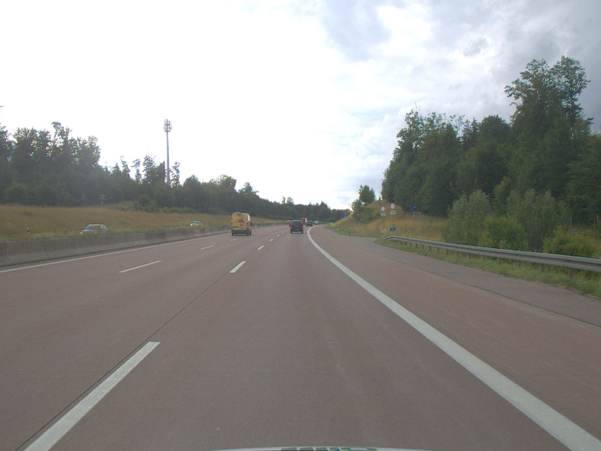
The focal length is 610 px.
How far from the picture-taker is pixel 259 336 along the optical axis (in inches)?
328

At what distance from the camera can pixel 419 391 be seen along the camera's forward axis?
225 inches

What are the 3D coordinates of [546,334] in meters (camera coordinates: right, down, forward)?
(3.56, 1.51, 8.81)

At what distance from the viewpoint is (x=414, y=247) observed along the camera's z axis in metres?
38.4

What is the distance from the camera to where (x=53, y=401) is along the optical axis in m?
5.29

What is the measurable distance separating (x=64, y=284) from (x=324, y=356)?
10.3 metres

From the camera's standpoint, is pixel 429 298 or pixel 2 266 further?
pixel 2 266

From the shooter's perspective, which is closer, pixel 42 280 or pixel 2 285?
pixel 2 285

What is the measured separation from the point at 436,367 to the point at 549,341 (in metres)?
2.45

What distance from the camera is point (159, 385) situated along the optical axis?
5.75 m

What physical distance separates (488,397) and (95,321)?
633cm

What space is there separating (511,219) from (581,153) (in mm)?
36224

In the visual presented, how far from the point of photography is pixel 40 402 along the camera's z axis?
521 cm

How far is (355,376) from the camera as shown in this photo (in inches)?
245

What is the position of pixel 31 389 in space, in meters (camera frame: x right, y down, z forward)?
(-2.41, 1.40, 5.43)

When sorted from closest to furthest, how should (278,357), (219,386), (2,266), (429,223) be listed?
(219,386), (278,357), (2,266), (429,223)

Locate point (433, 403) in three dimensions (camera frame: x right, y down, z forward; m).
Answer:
(1.17, 1.49, 5.37)

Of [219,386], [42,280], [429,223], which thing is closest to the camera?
[219,386]

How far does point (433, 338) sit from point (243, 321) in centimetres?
309

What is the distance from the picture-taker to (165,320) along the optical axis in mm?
9789

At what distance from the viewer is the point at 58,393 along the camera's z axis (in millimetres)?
5510

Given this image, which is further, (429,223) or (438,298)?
(429,223)

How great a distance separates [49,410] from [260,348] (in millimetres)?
2976
